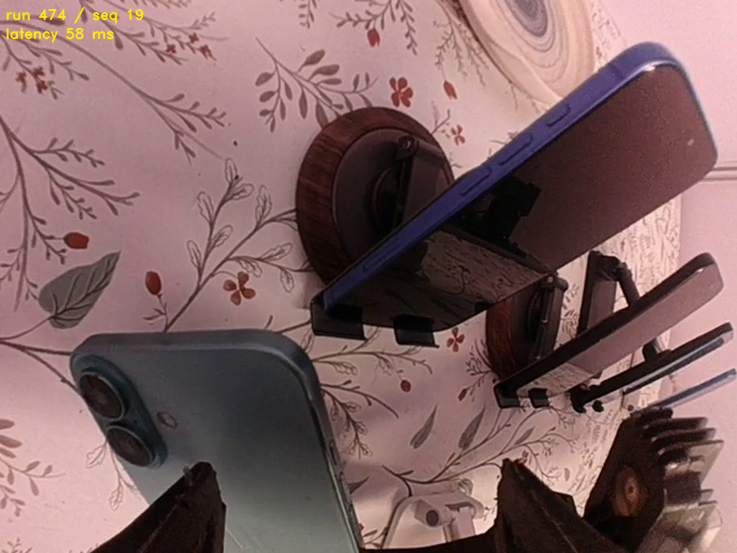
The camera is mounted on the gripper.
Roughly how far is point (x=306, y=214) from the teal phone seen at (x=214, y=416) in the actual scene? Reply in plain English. Straight line: 96 millimeters.
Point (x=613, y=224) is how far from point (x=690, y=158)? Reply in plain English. Just about 37 millimeters.
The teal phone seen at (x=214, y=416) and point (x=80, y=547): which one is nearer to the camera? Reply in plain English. Going with the teal phone seen at (x=214, y=416).
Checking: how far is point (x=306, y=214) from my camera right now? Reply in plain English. 165 millimeters or so.
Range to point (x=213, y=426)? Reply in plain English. Approximately 90 millimeters.
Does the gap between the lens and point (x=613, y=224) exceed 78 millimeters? yes
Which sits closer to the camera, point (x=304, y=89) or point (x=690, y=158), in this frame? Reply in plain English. The closer one is point (x=690, y=158).
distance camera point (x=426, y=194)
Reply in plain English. Around 176 millimeters.
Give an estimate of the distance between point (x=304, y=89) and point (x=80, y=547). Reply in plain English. Just about 208 millimeters.
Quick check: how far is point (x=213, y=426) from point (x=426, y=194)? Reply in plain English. I get 126 millimeters.
